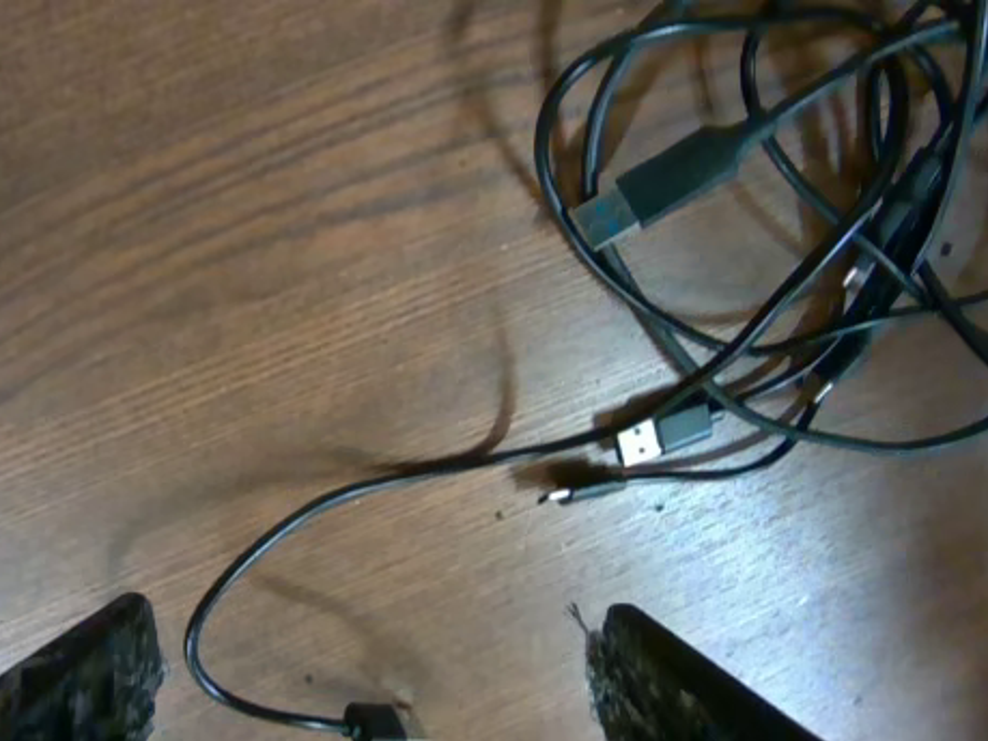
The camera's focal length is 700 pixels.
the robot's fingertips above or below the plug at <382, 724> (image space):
Above
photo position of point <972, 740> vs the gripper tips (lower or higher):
Lower
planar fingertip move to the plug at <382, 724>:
Left 0.2 cm; down 11.3 cm
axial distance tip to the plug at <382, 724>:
7.5 cm
